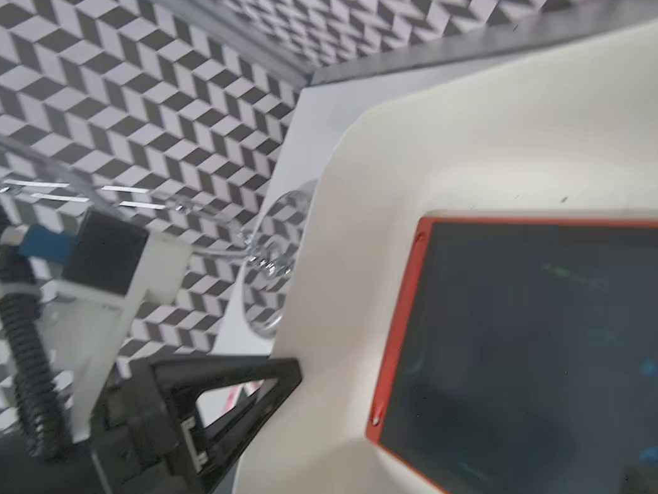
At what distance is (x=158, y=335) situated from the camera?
653mm

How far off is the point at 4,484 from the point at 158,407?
7.0 cm

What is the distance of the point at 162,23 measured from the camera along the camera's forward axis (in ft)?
1.828

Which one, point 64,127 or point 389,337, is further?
point 64,127

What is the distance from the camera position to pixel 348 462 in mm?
279

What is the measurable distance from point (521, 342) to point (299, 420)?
0.478ft

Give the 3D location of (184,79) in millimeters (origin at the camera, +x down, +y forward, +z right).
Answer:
(-208, 586, -189)

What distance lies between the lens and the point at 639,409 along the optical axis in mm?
161

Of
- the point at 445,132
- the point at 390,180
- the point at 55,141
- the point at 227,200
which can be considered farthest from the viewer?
the point at 227,200

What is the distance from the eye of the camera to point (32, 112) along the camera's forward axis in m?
0.523

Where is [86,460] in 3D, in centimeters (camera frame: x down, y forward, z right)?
(9.0, 20.1, -10.9)

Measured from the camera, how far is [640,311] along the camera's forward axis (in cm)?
16.9

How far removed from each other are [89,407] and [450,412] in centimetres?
18.5

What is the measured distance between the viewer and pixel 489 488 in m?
0.205

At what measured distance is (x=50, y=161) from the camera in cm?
53.3

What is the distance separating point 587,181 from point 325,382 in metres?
0.193

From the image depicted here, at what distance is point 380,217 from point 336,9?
23.3 cm

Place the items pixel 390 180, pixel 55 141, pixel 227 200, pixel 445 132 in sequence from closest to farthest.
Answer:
pixel 445 132
pixel 390 180
pixel 55 141
pixel 227 200

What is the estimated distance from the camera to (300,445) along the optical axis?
0.272m

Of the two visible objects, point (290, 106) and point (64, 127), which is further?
point (290, 106)

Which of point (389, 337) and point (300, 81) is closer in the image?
point (389, 337)

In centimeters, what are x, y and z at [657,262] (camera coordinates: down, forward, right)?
(0.6, 16.9, 14.1)

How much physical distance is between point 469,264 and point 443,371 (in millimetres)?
62
